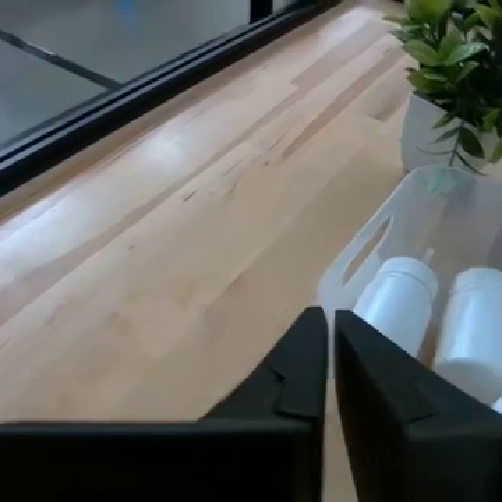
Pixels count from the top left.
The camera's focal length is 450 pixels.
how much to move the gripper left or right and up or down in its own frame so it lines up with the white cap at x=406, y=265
5.5 centimeters to the right / 3.9 centimeters down
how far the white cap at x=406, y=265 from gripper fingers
roughly 16.1 centimeters
